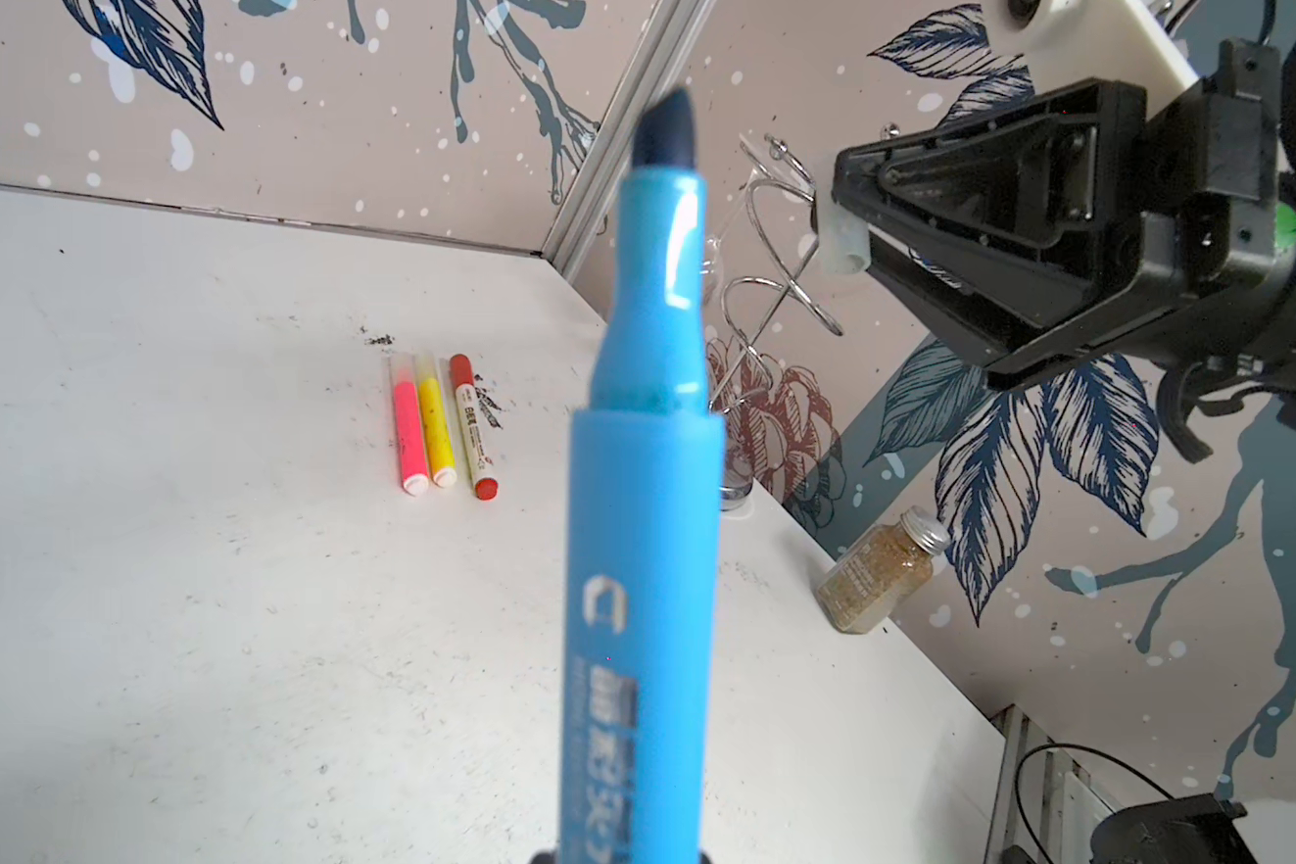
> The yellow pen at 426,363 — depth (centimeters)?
The depth is 51.4 centimeters.
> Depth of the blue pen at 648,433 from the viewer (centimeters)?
5.5 centimeters from the camera.
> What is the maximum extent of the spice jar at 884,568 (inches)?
Probably 4.7 inches.
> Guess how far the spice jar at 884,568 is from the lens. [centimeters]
It's about 56.3 centimeters away.
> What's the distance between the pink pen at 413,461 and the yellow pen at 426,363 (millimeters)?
That's roughly 118 millimeters.
